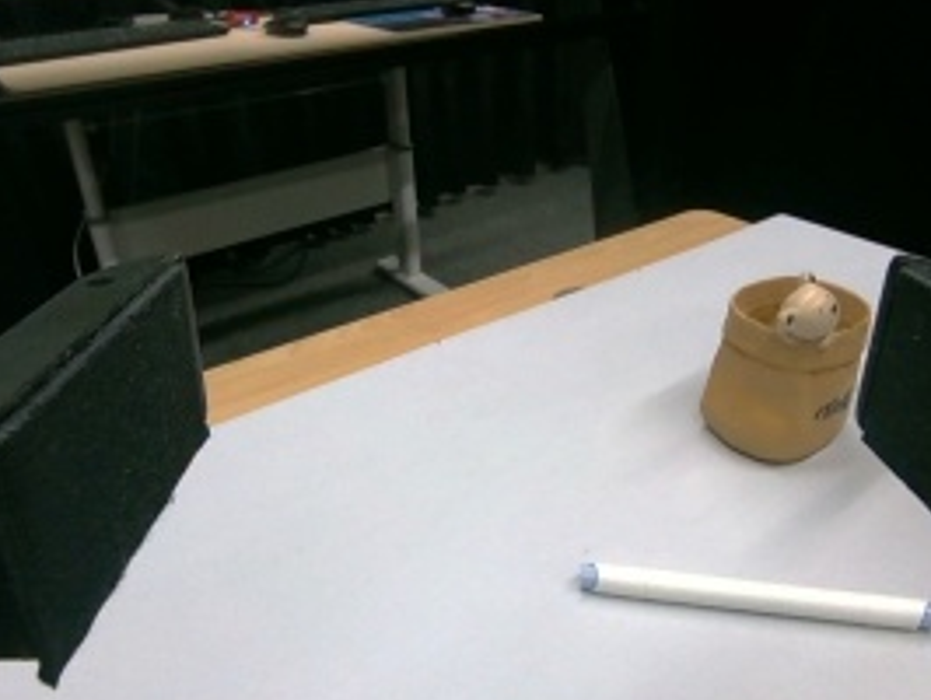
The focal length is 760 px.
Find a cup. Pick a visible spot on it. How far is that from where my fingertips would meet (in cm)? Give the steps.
Where the fingertips would meet: pixel (542, 336), depth ≈ 11.2 cm
Cup: pixel (785, 376), depth ≈ 39.0 cm
Ahead = object depth - fingertip depth = 39.0 - 11.2 = 27.8 cm
Right of the fingertips ≈ 15.0 cm
Down from the fingertips ≈ 2.5 cm
Straight-line distance = sqrt(ahead^2 + right^2 + down^2) = sqrt(27.8^2 + 15.0^2 + 2.5^2) = 31.7 cm
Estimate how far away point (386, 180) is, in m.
2.061
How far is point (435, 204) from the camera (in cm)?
268.9
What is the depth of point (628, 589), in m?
0.336
